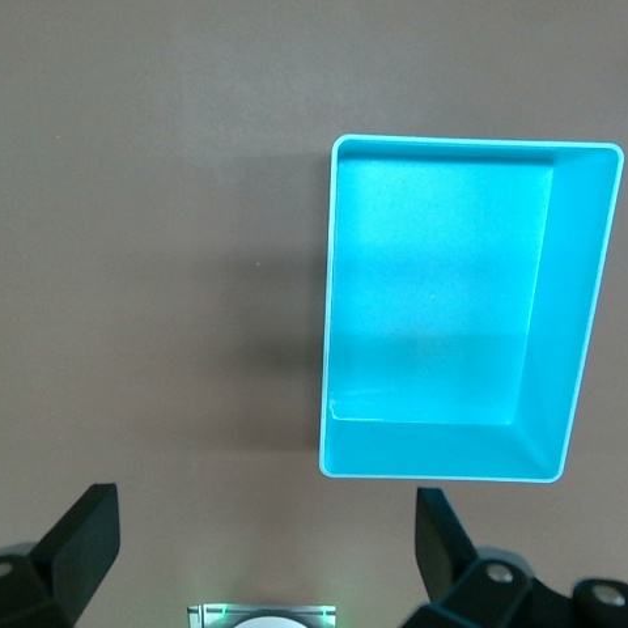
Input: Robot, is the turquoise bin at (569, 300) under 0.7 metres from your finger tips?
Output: yes
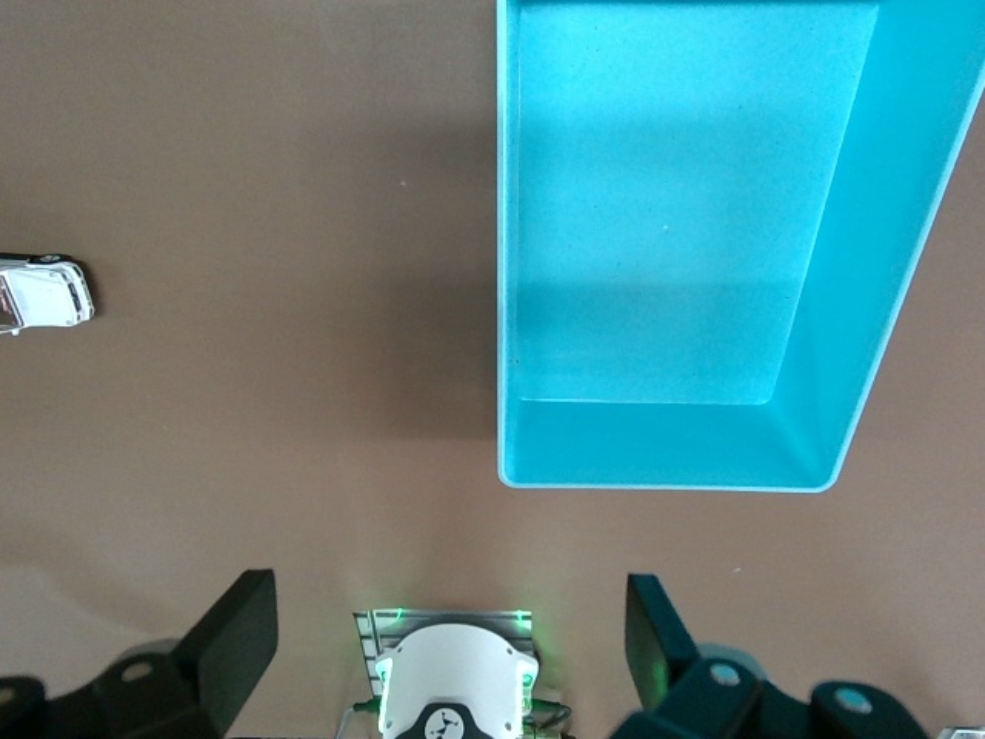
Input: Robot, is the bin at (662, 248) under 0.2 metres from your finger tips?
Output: no
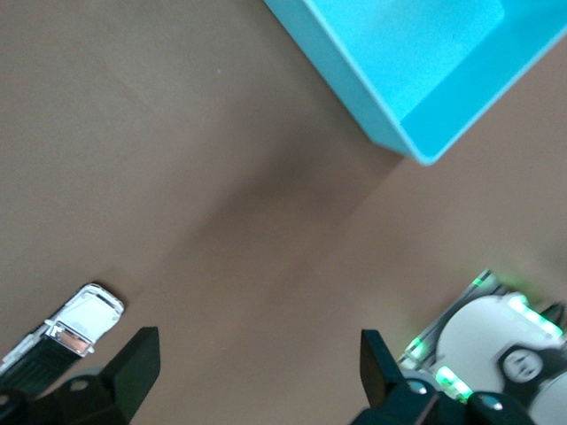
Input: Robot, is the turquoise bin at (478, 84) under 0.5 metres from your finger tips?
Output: yes
